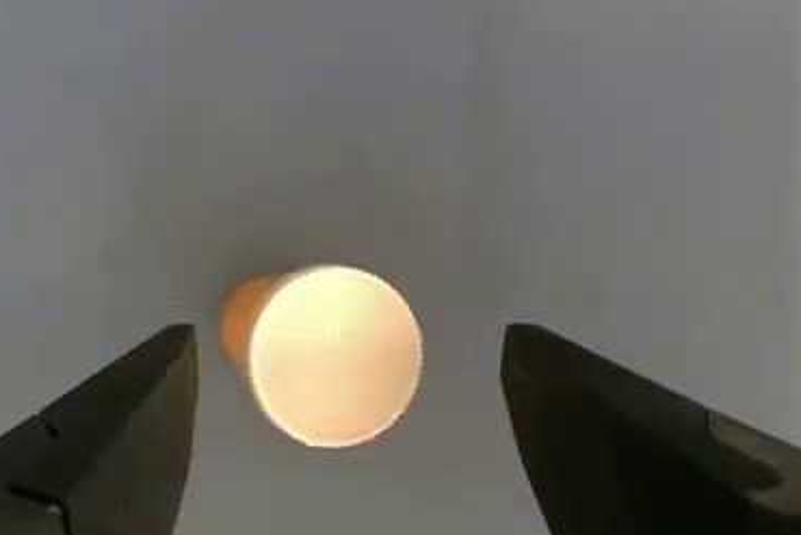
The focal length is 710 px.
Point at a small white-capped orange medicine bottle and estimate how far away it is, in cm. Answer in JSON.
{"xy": [323, 354], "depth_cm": 10.2}
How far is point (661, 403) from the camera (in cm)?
7.9
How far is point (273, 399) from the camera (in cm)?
10.0
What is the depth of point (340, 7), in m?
0.17
